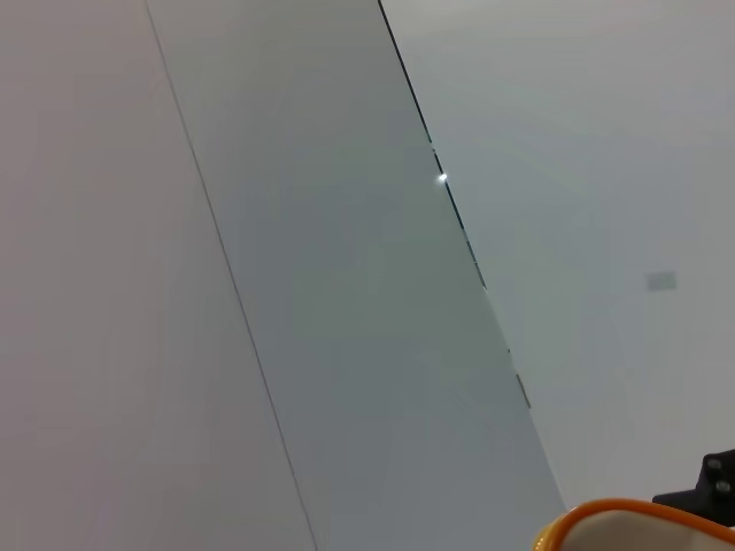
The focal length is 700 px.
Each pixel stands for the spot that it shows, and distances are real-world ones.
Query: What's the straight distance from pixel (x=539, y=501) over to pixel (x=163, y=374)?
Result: 51.8 cm
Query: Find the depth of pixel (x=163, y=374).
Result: 51.8 cm
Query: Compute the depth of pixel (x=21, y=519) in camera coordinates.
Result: 41.6 cm
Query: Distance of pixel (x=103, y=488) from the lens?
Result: 45.8 cm
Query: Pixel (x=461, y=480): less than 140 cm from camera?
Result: yes
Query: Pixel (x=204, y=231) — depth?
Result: 59.3 cm
